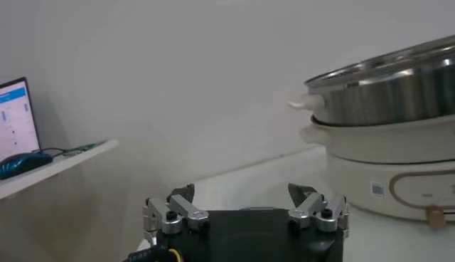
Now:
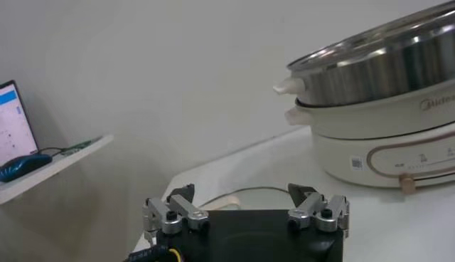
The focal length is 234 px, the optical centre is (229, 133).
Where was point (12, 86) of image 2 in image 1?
[23, 83]
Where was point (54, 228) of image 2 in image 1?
[45, 232]
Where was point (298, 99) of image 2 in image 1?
[314, 116]
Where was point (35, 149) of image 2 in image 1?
[37, 148]
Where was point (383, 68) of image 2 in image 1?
[410, 90]
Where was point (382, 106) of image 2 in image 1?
[408, 129]
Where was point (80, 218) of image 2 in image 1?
[74, 224]
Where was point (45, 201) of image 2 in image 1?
[40, 202]
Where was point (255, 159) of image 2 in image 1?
[262, 177]
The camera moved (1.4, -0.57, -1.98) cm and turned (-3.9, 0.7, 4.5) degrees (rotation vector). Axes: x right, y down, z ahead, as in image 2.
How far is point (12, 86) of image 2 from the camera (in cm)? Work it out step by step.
Match in image 1: (23, 83)
Lens distortion: small
Without the rotation = (23, 83) rotated by (3.9, -0.7, -4.5) degrees = (11, 82)
Parallax in y = 82 - 86 = -4 px, too small to triangulate
Depth ≈ 68.8 cm
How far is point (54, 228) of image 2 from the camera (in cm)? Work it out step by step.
Match in image 1: (45, 232)
Lens distortion: small
Without the rotation = (45, 232) rotated by (3.9, -0.7, -4.5) degrees = (53, 228)
Parallax in x = 53 - 54 = -1 px, too small to triangulate
Depth ≈ 87.1 cm
